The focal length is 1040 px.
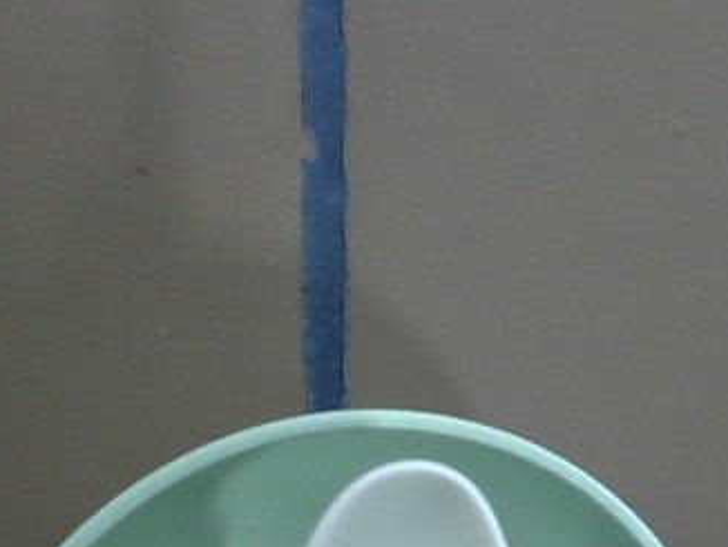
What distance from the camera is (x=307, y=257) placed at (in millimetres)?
219

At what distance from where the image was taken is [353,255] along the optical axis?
0.221 metres

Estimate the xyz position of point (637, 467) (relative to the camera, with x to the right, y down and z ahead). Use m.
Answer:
(0.062, 0.044, 0.235)

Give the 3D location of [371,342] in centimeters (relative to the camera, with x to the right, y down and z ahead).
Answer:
(0.2, 1.5, 22.2)

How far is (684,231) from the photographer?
236 millimetres

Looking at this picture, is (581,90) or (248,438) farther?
(581,90)

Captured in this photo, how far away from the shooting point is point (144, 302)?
8.34 inches

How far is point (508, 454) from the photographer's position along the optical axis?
177mm

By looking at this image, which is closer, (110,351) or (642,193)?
(110,351)

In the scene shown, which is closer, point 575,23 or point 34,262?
point 34,262

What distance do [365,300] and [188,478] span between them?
2.72 inches

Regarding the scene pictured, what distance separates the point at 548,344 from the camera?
23.0 centimetres

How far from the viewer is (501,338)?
0.228m

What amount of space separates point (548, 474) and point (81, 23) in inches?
4.91

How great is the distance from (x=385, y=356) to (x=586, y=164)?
0.061 meters

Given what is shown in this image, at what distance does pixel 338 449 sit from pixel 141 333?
56 millimetres

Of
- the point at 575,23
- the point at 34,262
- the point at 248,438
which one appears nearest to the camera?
the point at 248,438

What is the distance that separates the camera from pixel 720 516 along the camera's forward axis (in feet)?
0.787

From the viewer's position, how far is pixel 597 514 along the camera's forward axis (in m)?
0.183

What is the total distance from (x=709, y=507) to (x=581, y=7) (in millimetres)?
116

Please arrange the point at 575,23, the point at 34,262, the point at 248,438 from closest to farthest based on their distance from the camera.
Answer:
the point at 248,438
the point at 34,262
the point at 575,23

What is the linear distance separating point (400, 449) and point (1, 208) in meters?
0.093

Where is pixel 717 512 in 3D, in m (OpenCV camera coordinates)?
(0.082, 0.056, 0.240)
